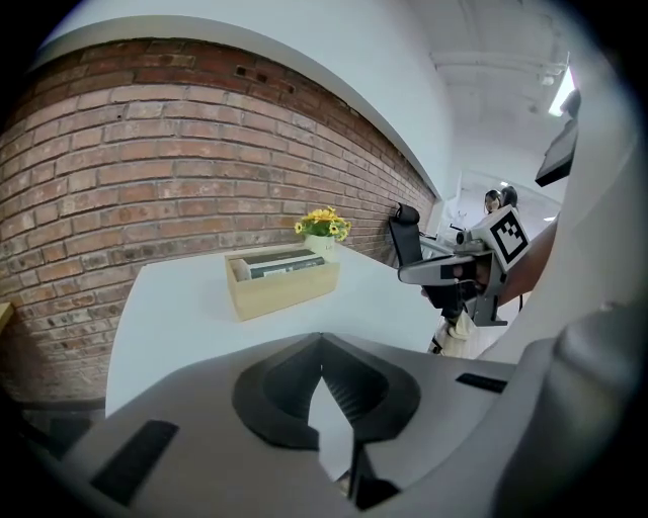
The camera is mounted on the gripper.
Question: Not the pixel distance, the real one: how far is the surface at x=440, y=280 from the holder at x=282, y=290?
Answer: about 249 millimetres

Question: Which of the tissue packs at x=282, y=265 and the surface at x=332, y=252 is at the front, depth-wise?
Answer: the tissue packs at x=282, y=265

Question: Give the 3D distance separating the tissue packs at x=282, y=265 and the surface at x=404, y=157.
Answer: about 1414 millimetres

